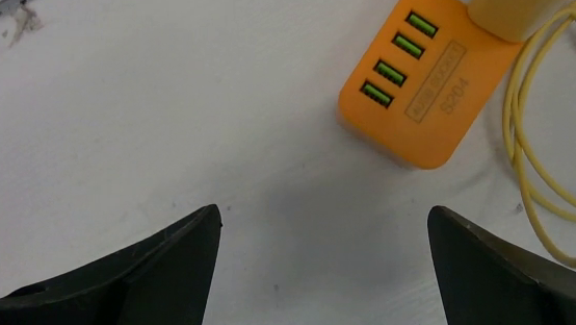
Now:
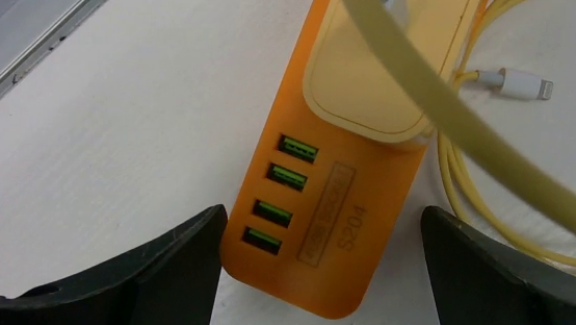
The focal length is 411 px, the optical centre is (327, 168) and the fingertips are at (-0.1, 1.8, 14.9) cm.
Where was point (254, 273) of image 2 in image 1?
[365, 120]
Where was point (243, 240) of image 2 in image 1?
[361, 91]
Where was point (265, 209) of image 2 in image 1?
[384, 70]
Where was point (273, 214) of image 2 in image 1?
[391, 74]
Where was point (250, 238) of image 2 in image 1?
[366, 90]
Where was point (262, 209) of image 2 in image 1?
[382, 69]
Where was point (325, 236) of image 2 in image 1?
[432, 98]
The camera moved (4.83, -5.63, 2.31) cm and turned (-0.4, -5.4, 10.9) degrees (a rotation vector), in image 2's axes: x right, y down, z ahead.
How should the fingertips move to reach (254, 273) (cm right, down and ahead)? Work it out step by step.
Same point in image 1: (365, 120)
Lens distortion: small
Without the rotation = (365, 120) rotated by (0.4, 5.4, -10.9) degrees = (394, 106)
Shift in y = 106 − 273 = -167 px
Pixels from centre = 106 − 168 = -62 px
Depth = (focal length × move down − pixels from centre × move ahead) ÷ shift = (411 × (-5.63) − (-62) × 2.31) ÷ (-167) = (-2313.93 − (-143.22)) ÷ (-167) = -2170.71 ÷ (-167) = 13.0 cm
Right of the camera = (x − centre x) × depth ÷ focal length = (254 − 327) × 13.0 ÷ 411 = -2.3 cm
Down from the camera = (y − centre y) × depth ÷ focal length = (273 − 168) × 13.0 ÷ 411 = 3.3 cm
From the fingertips = (right, down, depth) − fingertips = (-2.3, 3.3, 13.0) − (-0.1, 1.8, 14.9) = (-2.2, 1.5, -1.9) cm
Is that point where the fingertips would close? maybe
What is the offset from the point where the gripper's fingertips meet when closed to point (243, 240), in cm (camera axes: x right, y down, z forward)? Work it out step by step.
Same point in image 1: (361, 91)
Lens distortion: small
Without the rotation = (361, 91) rotated by (0.4, 5.4, -10.9) degrees = (385, 78)
Shift in y = 78 − 240 = -162 px
Pixels from centre = 78 − 168 = -90 px
Depth = (focal length × move down − pixels from centre × move ahead) ÷ shift = (411 × (-5.63) − (-90) × 2.31) ÷ (-162) = (-2313.93 − (-207.9)) ÷ (-162) = -2106.03 ÷ (-162) = 13.0 cm
Right of the camera = (x − centre x) × depth ÷ focal length = (243 − 327) × 13.0 ÷ 411 = -2.7 cm
Down from the camera = (y − centre y) × depth ÷ focal length = (240 − 168) × 13.0 ÷ 411 = 2.3 cm
From the fingertips = (right, down, depth) − fingertips = (-2.7, 2.3, 13.0) − (-0.1, 1.8, 14.9) = (-2.6, 0.5, -1.9) cm
Is that point where the fingertips would close? maybe
